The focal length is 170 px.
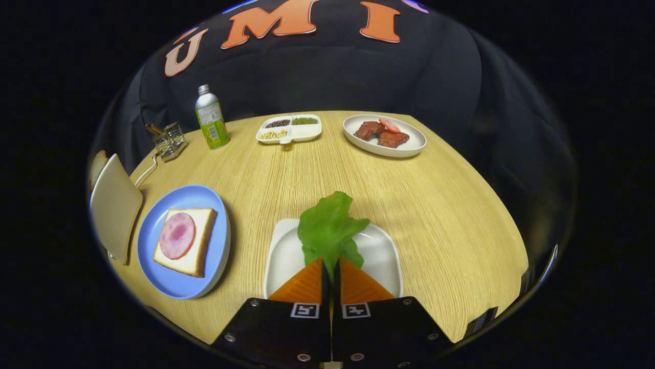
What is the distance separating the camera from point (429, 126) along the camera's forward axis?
63.3cm

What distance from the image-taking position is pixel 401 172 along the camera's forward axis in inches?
11.26

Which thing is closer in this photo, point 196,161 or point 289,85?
point 196,161

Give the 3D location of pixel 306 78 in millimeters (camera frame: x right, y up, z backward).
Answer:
(-93, 473, -472)

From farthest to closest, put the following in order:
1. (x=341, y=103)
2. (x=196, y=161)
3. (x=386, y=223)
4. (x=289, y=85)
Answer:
1. (x=341, y=103)
2. (x=289, y=85)
3. (x=196, y=161)
4. (x=386, y=223)

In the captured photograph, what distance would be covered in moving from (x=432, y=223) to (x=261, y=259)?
0.23 metres

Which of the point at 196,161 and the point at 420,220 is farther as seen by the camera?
the point at 196,161

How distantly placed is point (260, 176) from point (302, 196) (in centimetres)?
9.4

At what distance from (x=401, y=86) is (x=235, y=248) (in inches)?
30.33

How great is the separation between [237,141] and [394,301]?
1.553ft

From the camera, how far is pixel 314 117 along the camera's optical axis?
1.456ft

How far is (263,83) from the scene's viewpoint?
464 mm

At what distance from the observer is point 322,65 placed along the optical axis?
43.6cm

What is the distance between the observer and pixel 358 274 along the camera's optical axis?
0.351 feet

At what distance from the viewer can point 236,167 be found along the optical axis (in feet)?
0.94

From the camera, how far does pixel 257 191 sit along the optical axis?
0.788ft

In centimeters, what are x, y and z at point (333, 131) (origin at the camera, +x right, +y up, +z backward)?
(0.5, 17.6, -40.8)

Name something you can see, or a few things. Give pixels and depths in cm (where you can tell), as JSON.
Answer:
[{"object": "table", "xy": [435, 205], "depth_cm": 22.8}, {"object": "white dish", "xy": [409, 148]}, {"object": "white tray", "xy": [381, 256], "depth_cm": 16.2}, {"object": "light blue plate", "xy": [192, 197], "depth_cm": 19.8}, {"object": "leafy greens", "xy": [329, 228], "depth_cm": 15.6}, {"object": "bread", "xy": [197, 251], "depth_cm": 13.4}]
